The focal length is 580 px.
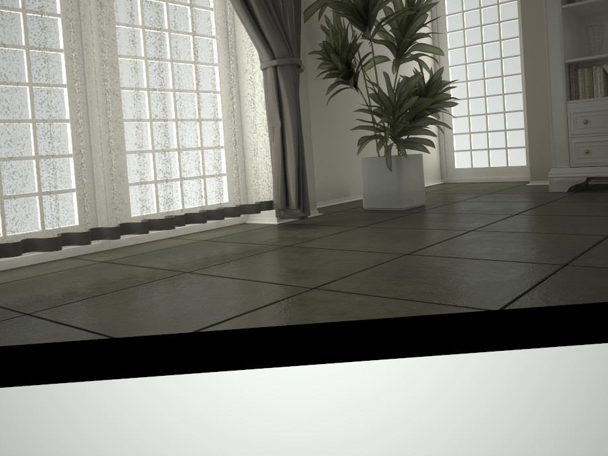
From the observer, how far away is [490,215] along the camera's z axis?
3.23 m

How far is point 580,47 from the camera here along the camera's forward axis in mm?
4425

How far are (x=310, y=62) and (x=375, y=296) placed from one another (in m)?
2.92

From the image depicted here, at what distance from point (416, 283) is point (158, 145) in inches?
59.5

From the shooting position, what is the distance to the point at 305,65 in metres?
3.73

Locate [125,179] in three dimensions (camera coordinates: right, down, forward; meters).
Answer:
(-0.84, -0.23, 2.71)

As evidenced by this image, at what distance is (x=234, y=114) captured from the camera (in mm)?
3106

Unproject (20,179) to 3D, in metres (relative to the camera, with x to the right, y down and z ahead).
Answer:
(-1.15, -0.20, 2.33)

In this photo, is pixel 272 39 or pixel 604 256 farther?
pixel 272 39

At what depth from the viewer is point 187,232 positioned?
10.9 ft

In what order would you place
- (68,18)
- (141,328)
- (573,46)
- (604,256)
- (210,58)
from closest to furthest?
(141,328)
(604,256)
(68,18)
(210,58)
(573,46)

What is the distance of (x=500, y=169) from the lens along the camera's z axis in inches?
218

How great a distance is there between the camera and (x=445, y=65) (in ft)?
18.7

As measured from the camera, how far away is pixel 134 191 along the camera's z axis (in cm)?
269

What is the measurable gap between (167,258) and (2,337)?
1060 millimetres

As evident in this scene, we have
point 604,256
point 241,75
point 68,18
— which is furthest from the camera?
point 241,75

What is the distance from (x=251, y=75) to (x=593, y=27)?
8.52 ft

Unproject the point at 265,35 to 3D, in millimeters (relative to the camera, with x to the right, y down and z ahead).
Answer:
(-209, -1039, 3051)

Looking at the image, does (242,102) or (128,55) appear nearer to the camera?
(128,55)

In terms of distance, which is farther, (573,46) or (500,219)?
(573,46)

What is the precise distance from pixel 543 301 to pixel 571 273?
352mm

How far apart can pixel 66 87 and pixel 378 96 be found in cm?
185

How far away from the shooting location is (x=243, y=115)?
3218 millimetres
